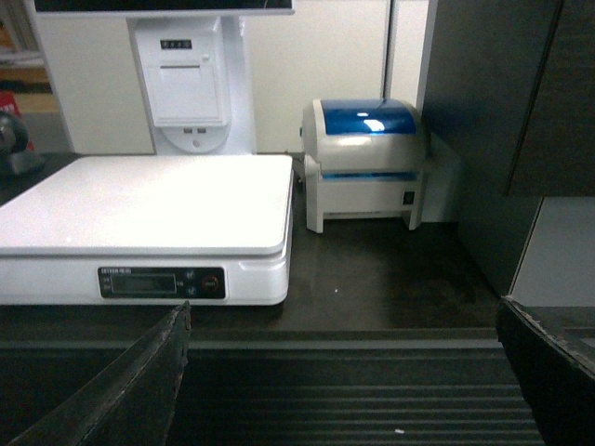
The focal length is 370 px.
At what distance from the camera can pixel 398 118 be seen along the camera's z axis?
20.04 inches

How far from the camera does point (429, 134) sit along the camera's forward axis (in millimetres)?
515

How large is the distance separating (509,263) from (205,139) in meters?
0.52

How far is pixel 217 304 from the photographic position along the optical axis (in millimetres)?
394

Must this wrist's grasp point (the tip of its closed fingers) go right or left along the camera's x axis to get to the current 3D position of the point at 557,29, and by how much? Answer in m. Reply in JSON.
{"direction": "right", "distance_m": 0.153}

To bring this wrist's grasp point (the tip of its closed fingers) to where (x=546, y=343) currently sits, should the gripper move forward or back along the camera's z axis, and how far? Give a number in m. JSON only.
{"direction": "back", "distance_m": 0.020}

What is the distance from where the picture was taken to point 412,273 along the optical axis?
0.48m

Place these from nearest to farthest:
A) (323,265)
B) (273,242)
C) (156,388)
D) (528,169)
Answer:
(156,388) < (528,169) < (273,242) < (323,265)

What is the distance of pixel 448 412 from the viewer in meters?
0.44

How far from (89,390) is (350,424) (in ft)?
1.44

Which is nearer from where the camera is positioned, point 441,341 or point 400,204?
point 441,341

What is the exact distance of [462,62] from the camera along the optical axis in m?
0.39

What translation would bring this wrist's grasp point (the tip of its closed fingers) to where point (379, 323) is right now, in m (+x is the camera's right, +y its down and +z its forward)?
(0.071, 0.077, 0.304)

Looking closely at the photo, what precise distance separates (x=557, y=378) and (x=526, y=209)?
12.46 inches

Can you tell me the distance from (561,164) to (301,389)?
33.3 cm

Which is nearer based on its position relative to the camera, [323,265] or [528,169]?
[528,169]

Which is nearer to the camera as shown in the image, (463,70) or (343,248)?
(463,70)

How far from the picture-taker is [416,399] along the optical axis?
1.419 ft

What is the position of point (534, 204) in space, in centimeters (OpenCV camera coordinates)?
(20.2, -2.3, 33.2)

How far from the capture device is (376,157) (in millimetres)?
502

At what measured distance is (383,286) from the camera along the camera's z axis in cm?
45.7

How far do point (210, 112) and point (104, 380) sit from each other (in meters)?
0.60

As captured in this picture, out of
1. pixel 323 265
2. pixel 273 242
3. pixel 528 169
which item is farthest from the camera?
pixel 323 265

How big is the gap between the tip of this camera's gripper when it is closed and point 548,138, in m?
0.26

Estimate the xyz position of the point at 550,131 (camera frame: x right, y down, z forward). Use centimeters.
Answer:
(17.9, -7.2, 27.4)

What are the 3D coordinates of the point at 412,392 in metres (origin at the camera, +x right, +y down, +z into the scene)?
(0.122, 0.184, 0.428)
